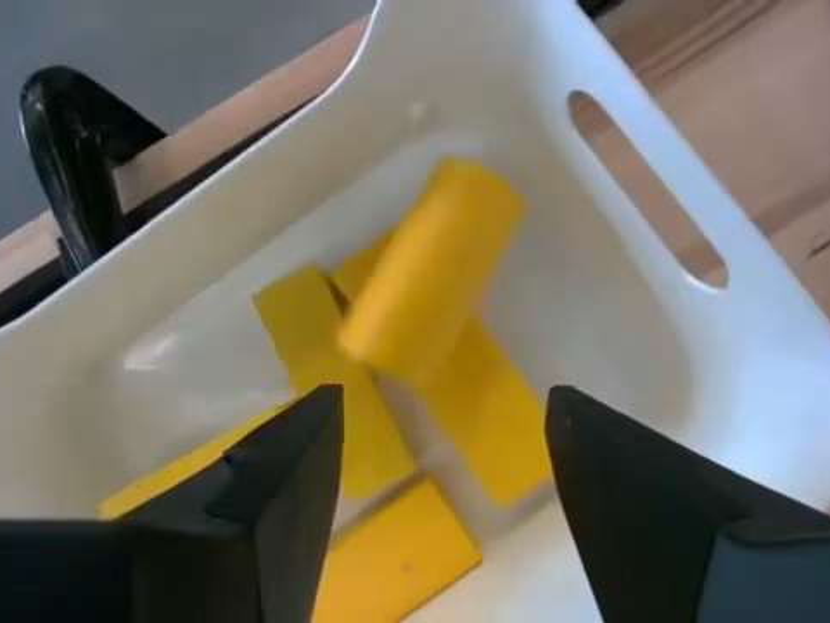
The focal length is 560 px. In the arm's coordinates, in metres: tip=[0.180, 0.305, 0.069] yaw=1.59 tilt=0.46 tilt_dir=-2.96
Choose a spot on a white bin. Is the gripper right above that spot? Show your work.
White bin: at (6, 426)
Where the gripper would land: (454, 399)
Gap right in the image ≈ -0.125 m
Gap up in the image ≈ -0.007 m
Image right, in the arm's axes = (cos(yaw), sin(yaw)) = (cos(1.59), sin(1.59)) = (-0.019, 1.000)
Image up, in the arm's axes = (-sin(yaw), cos(yaw)) = (-1.000, -0.019)
Move = gap right × image right + gap up × image up = -0.125 × (-0.019, 1.000) + (-0.007) × (-1.000, -0.019) = (0.009, -0.125) m
Goal = tip + move = (0.180, 0.305) + (0.009, -0.125) = (0.189, 0.180) m
Distance to move = √(0.009² + (-0.125)²) = 0.125 m
Lined up (within 0.02 m)? 0.125 ≥ 0.02, so no
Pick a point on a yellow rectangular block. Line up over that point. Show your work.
Yellow rectangular block: at (408, 551)
Where the gripper would land: (454, 399)
Gap right in the image ≈ -0.016 m
Gap up in the image ≈ -0.049 m
Image right, in the arm's axes = (cos(yaw), sin(yaw)) = (cos(1.59), sin(1.59)) = (-0.019, 1.000)
Image up, in the arm's axes = (-sin(yaw), cos(yaw)) = (-1.000, -0.019)
Move = gap right × image right + gap up × image up = -0.016 × (-0.019, 1.000) + (-0.049) × (-1.000, -0.019) = (0.049, -0.015) m
Goal = tip + move = (0.180, 0.305) + (0.049, -0.015) = (0.229, 0.290) m
Distance to move = √(0.049² + (-0.015)²) = 0.051 m
Lined up before the move (within 0.02 m)? 0.051 ≥ 0.02, so no
